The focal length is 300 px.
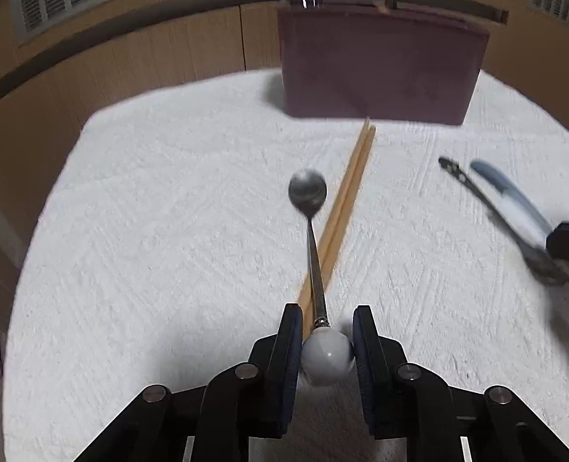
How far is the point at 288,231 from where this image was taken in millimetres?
175

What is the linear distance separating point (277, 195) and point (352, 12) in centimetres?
15.0

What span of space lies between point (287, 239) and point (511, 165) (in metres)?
0.208

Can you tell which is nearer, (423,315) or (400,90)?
(423,315)

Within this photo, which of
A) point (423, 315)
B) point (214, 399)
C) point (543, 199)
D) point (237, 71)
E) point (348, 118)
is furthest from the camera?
point (237, 71)

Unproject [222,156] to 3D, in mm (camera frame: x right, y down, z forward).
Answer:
(-49, -57, 228)

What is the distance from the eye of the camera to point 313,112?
0.254 m

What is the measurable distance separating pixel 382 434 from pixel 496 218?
0.560 ft

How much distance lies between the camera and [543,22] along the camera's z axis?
309mm

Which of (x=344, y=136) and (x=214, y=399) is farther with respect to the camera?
(x=344, y=136)

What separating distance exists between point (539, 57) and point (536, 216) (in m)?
0.507

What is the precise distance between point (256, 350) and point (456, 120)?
0.268 metres

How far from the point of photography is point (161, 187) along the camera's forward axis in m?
0.211

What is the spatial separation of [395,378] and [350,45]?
0.228 m

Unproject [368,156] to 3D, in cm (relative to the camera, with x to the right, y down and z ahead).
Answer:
(6.2, -5.6, 21.8)

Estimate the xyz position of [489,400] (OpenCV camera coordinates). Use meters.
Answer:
(0.052, 0.045, 0.057)

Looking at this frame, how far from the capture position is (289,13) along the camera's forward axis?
0.613ft

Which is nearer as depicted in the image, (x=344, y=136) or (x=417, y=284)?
(x=417, y=284)

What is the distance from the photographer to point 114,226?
0.623 feet

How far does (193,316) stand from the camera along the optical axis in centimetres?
14.5

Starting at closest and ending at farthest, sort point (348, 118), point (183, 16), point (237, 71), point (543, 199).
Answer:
point (543, 199)
point (348, 118)
point (183, 16)
point (237, 71)

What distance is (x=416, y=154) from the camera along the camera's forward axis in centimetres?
21.8

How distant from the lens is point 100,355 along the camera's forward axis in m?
0.131
